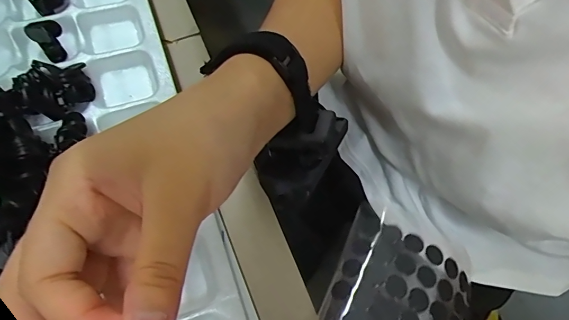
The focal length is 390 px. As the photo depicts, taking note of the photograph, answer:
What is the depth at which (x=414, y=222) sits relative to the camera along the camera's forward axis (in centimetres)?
30.3

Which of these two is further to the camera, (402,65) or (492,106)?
(402,65)

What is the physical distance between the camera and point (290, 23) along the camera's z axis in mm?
265

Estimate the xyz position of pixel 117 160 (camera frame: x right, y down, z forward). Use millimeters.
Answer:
(-57, 0, 132)

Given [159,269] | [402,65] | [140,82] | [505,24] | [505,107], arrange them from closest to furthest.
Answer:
1. [159,269]
2. [505,24]
3. [505,107]
4. [402,65]
5. [140,82]

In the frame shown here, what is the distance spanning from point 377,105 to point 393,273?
128 mm

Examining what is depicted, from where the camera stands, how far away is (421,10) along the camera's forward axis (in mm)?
181

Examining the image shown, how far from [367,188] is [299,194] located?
13.4 cm

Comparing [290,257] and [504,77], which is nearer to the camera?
[504,77]

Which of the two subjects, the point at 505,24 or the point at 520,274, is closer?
the point at 505,24

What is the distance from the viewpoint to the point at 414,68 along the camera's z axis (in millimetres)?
204

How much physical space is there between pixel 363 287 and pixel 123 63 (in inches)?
8.29

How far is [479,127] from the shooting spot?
0.621 feet

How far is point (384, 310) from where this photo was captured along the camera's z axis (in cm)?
17.0

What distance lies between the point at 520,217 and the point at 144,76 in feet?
0.797

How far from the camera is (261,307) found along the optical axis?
221 mm

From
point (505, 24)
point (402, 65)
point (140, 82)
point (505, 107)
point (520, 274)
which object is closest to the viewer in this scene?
point (505, 24)

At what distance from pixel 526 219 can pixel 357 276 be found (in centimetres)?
9.7

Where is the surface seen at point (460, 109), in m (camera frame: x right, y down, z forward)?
(0.088, -0.025, 0.194)

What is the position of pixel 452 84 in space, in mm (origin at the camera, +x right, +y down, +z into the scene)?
(83, -37, 191)

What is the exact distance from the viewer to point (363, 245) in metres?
0.192

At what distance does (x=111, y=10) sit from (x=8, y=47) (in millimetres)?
72

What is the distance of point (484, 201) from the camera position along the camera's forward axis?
218 mm
